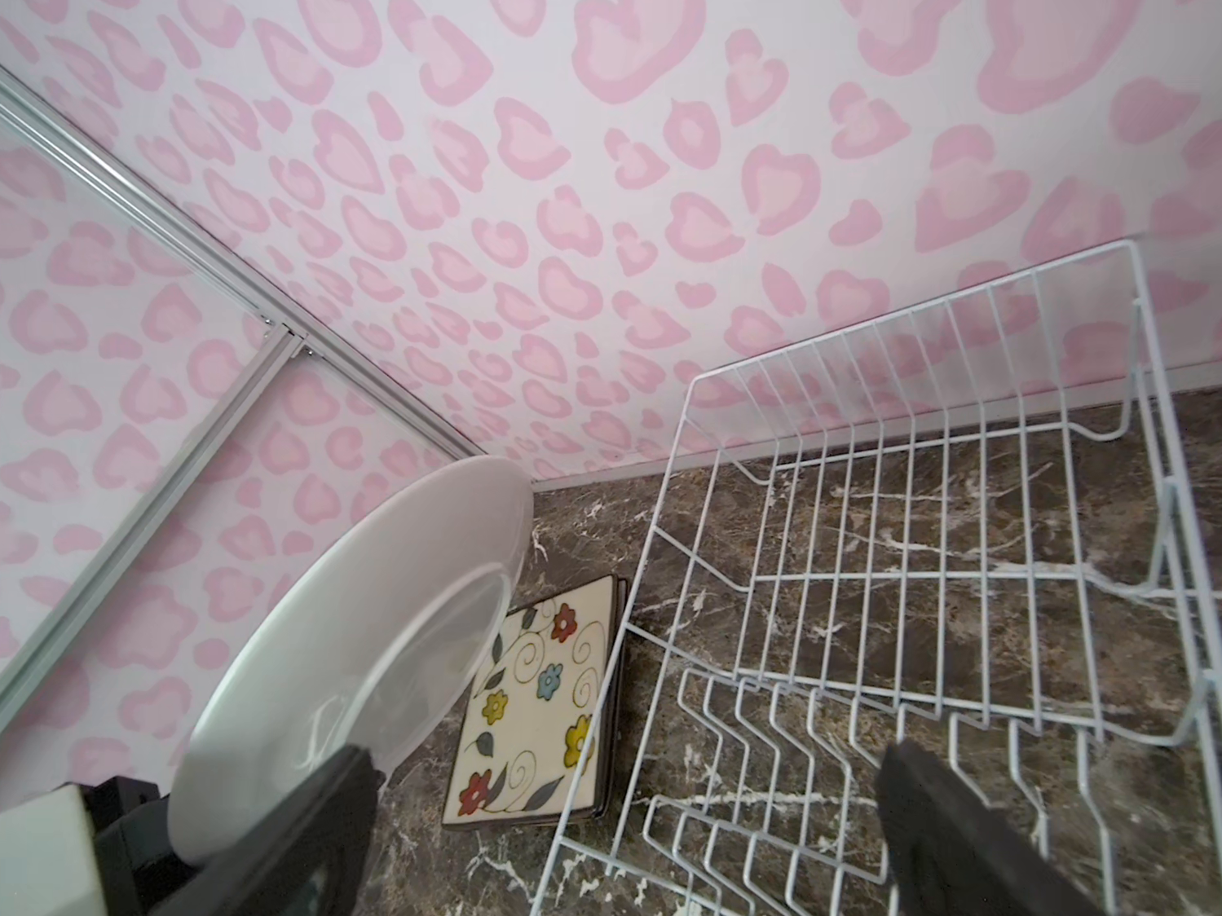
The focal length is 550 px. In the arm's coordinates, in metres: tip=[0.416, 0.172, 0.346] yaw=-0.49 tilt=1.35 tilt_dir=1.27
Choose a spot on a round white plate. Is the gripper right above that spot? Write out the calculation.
Round white plate: at (370, 615)
Where the gripper would land: below the image
Offset right in the image ≈ -0.120 m
Offset up in the image ≈ 0.076 m
Image right, in the arm's axes = (cos(yaw), sin(yaw)) = (cos(-0.49), sin(-0.49)) = (0.882, -0.471)
Image up, in the arm's axes = (-sin(yaw), cos(yaw)) = (0.471, 0.882)
Move = offset right × image right + offset up × image up = -0.120 × (0.882, -0.471) + 0.076 × (0.471, 0.882) = (-0.070, 0.124) m
Target = tip + move = (0.416, 0.172) + (-0.070, 0.124) = (0.346, 0.296) m
Length of the move = √((-0.070)² + 0.124²) = 0.142 m
Lined up (within 0.02 m)? 0.142 ≥ 0.02, so no
